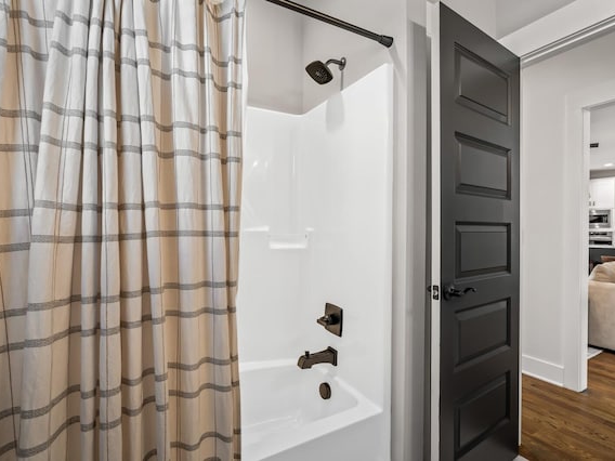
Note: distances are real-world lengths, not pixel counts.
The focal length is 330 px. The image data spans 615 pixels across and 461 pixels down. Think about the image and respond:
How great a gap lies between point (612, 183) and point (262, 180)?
966 centimetres

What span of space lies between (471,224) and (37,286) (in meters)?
1.51

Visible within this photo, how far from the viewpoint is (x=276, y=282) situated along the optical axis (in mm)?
2104

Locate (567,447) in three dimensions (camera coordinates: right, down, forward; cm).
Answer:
(147, 123, 189)

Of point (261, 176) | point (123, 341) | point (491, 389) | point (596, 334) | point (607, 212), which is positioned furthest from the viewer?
point (607, 212)

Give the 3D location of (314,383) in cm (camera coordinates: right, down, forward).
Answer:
(4, 87, 190)

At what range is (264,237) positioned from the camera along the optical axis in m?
2.07

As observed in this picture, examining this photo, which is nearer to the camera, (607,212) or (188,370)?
(188,370)

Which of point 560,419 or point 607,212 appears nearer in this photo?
point 560,419

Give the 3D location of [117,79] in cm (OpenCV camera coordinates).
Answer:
(-55, -44, 96)

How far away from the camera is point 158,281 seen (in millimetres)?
954

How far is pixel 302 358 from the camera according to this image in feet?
5.47

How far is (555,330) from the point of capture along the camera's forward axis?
8.57ft

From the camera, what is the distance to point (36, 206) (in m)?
0.82

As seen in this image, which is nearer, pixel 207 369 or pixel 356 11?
pixel 207 369

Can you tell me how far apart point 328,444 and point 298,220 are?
1.26 metres

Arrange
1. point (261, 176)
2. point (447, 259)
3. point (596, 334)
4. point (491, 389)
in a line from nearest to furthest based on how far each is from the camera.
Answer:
point (447, 259) < point (491, 389) < point (261, 176) < point (596, 334)

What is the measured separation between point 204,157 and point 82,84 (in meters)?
0.36

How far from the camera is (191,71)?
104 cm

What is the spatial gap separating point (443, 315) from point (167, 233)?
3.42ft

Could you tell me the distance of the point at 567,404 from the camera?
2.33 meters

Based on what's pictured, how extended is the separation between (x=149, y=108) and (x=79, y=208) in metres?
0.34

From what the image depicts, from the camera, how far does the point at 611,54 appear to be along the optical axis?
241 cm
